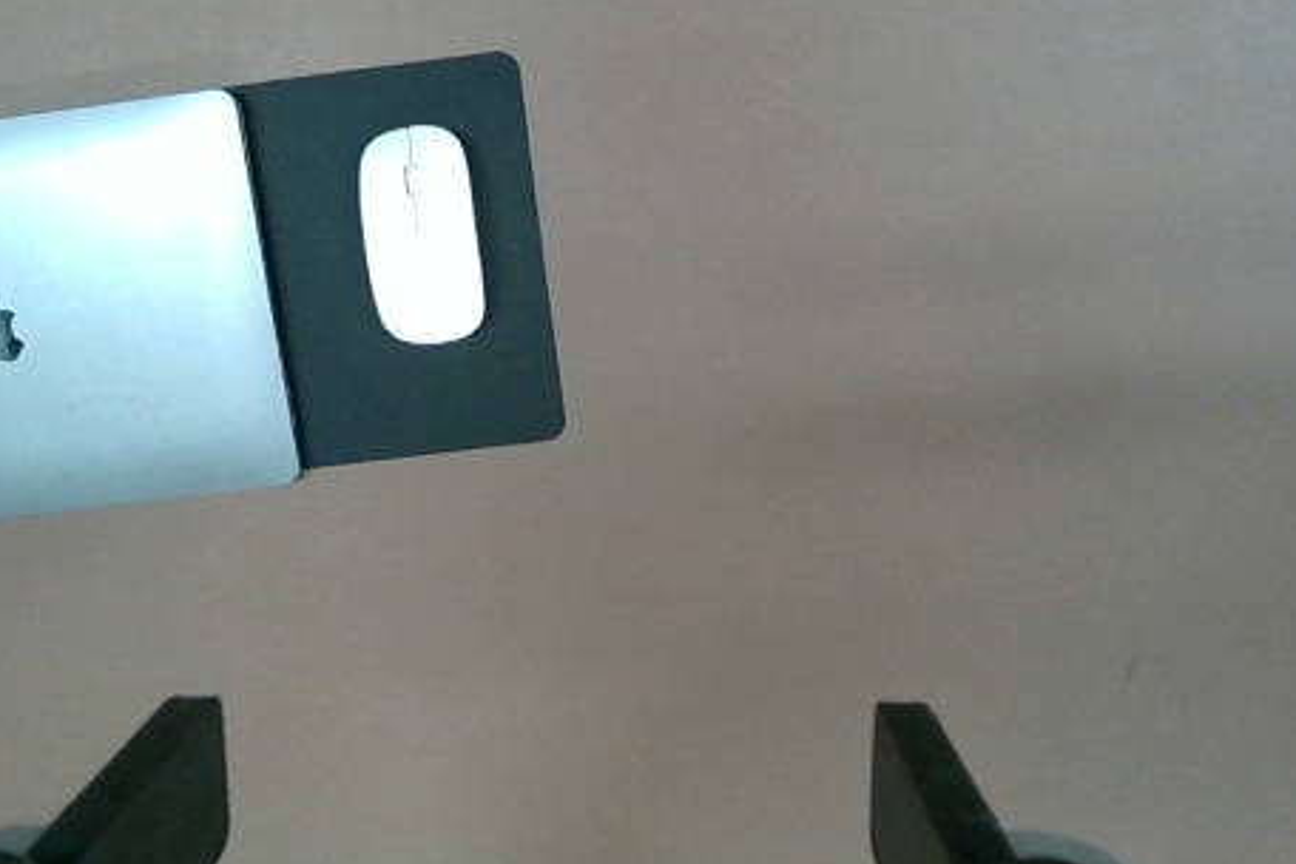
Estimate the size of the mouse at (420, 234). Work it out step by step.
Actual span ≈ 11.5 cm
Edges: (407, 126), (433, 343)
Apparent span = √((433 − 407)² + (343 − 126)²) = 219 px
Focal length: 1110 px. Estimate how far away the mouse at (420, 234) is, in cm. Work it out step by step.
Distance = focal length × actual span / apparent span = 1110 × 11.5 / 219 = 58.3 cm
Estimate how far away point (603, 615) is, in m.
0.62
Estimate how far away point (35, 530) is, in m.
0.61
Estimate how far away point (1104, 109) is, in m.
0.58
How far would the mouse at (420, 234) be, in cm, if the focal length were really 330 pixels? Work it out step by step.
Distance = focal length × actual span / apparent span = 330 × 11.5 / 219 = 17.3 cm
